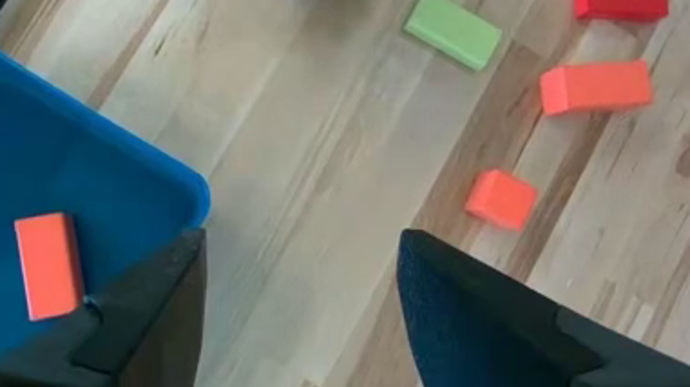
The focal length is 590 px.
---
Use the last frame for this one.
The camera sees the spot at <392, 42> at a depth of 42.0 cm.
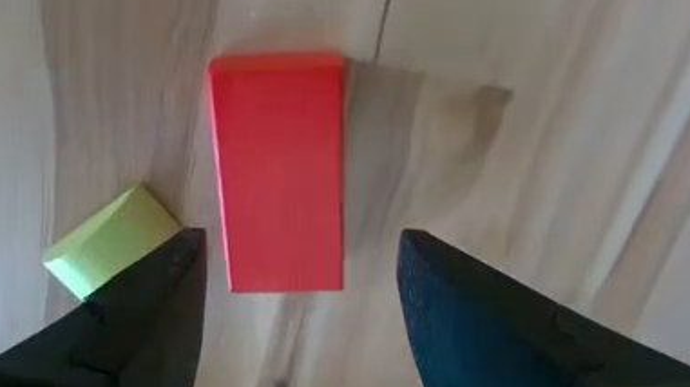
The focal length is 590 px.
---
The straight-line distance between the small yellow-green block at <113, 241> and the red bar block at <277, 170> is 4.8 cm.
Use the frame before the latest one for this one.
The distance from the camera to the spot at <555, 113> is 42.5 cm.
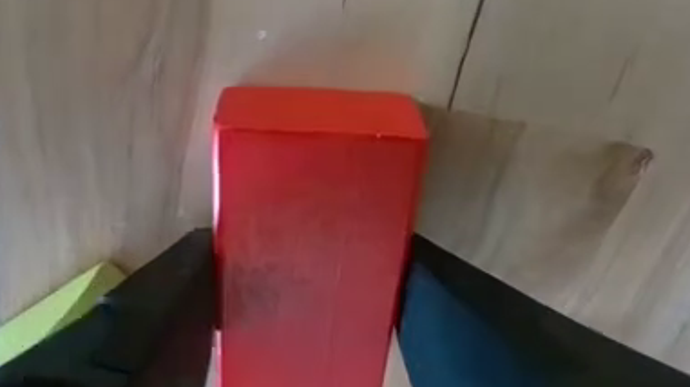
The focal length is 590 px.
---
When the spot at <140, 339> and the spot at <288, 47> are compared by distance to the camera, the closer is the spot at <140, 339>.
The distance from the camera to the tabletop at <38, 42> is 8.6 cm.
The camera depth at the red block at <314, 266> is 9.3 cm.
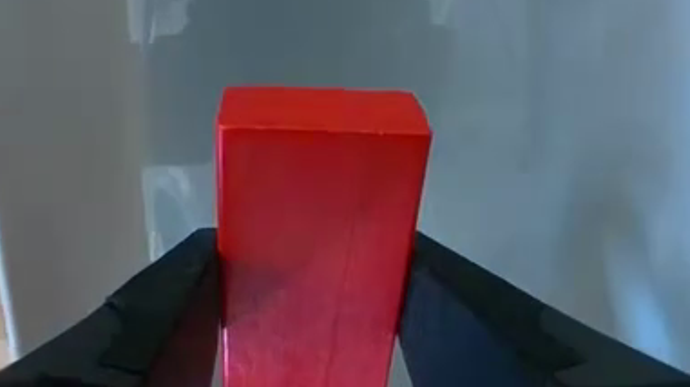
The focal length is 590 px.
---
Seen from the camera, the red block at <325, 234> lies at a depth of 9.2 cm.
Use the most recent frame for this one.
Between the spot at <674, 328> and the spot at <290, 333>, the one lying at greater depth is the spot at <674, 328>.
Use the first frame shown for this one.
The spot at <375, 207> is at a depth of 41.1 cm.
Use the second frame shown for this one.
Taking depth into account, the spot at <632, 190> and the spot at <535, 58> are 4.7 cm apart.
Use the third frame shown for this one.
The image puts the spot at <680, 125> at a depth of 9.9 cm.
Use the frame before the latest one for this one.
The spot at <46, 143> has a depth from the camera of 9.5 cm.
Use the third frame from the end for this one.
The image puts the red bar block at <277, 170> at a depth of 13.7 cm.
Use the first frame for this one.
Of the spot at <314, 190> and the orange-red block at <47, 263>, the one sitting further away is the spot at <314, 190>.
